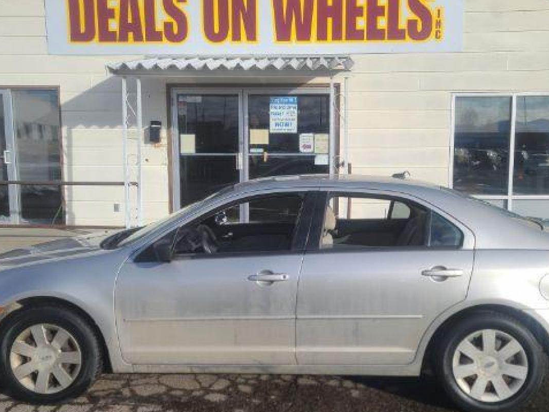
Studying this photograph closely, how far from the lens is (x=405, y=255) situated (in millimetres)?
3410

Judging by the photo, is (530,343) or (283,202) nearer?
(530,343)

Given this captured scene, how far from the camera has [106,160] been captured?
8.65 metres

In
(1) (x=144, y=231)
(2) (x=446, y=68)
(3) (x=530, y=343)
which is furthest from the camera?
(2) (x=446, y=68)

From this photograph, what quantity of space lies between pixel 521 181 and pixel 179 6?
19.5ft

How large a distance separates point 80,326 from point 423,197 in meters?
2.38

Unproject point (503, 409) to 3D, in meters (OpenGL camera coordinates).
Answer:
(1.41, -1.25, -3.30)

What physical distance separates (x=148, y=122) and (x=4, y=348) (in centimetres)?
549

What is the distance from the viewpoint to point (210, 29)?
8282 mm

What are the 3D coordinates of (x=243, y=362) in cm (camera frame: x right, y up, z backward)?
(-20, -100, -348)

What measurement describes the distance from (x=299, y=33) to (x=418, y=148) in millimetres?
2568

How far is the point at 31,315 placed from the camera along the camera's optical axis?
3.49m

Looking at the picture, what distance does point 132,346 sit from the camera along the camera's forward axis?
3.50 metres

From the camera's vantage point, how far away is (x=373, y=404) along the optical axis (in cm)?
352

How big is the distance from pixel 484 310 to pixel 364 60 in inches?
223

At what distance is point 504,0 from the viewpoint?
26.0ft

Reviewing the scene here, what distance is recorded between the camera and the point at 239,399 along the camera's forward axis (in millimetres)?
3612

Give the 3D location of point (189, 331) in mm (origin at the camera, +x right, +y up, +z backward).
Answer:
(-545, -801, -3471)

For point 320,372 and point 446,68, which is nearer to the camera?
point 320,372

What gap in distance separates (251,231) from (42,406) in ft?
6.75

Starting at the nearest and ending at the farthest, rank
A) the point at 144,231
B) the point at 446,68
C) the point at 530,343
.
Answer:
1. the point at 530,343
2. the point at 144,231
3. the point at 446,68

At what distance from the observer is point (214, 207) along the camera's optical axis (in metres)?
3.60
